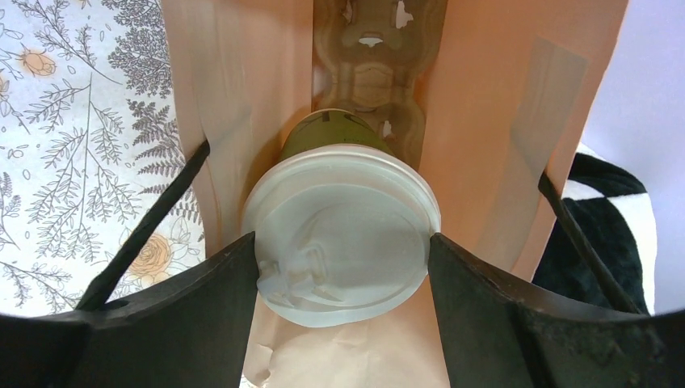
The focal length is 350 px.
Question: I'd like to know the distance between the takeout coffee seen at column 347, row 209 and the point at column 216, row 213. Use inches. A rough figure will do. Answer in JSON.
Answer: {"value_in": 2}

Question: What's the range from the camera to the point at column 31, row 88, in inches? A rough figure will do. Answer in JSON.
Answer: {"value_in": 11}

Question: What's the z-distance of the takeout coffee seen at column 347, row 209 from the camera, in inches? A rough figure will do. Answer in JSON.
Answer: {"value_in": 5}

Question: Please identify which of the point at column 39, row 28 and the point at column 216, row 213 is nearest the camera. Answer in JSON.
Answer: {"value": "point at column 216, row 213"}

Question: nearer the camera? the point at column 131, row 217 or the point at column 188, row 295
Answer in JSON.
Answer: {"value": "point at column 188, row 295"}

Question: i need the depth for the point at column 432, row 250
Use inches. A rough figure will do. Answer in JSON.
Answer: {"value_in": 5}

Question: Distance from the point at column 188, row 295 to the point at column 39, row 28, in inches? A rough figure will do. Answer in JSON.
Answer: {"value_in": 13}

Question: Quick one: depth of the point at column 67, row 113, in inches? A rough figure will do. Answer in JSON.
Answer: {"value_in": 11}

